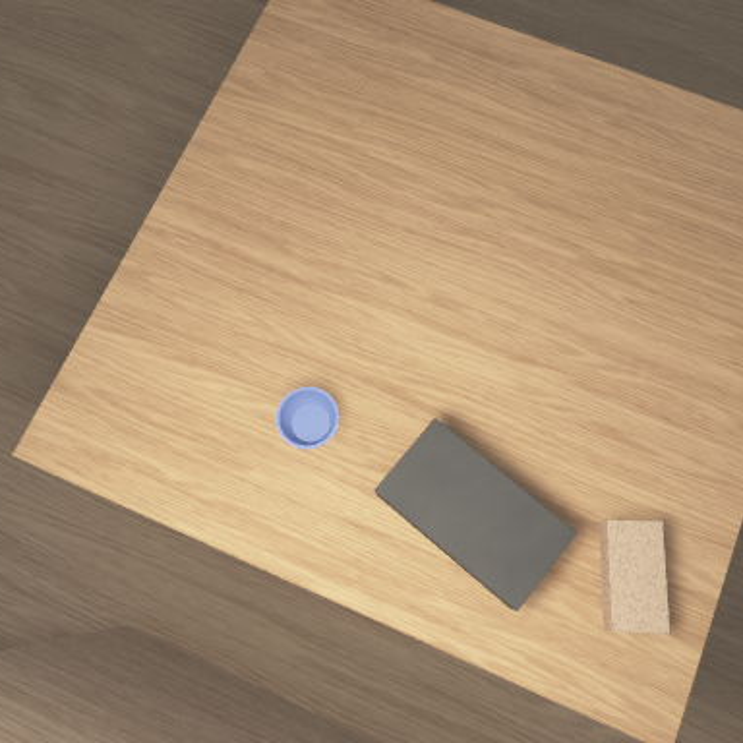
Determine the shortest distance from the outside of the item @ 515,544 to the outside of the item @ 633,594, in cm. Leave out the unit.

4.8

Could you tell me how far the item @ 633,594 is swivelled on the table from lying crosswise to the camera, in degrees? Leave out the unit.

88

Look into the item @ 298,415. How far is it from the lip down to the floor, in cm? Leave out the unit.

3.7

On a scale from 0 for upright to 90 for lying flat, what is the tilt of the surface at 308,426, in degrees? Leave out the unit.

90

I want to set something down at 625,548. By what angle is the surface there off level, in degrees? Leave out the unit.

0

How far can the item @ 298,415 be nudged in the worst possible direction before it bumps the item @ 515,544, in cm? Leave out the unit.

9.7

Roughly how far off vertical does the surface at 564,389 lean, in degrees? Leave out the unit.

90

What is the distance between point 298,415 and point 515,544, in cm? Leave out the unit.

36.2

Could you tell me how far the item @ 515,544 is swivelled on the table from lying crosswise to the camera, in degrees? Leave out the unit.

41

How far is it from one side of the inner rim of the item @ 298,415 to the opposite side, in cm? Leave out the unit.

8.0

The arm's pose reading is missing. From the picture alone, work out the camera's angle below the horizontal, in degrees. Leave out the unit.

75

